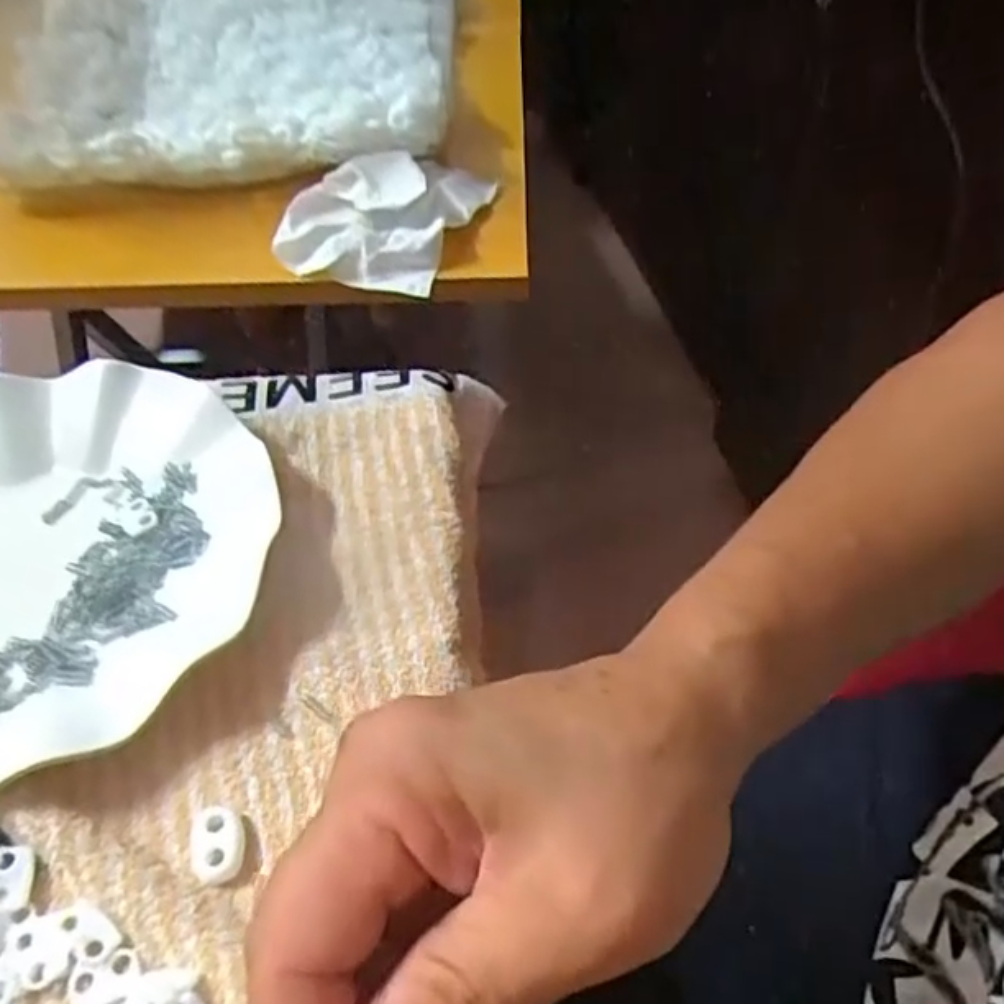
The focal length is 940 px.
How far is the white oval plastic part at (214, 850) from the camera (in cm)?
27.7
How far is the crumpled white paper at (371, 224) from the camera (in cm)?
49.7
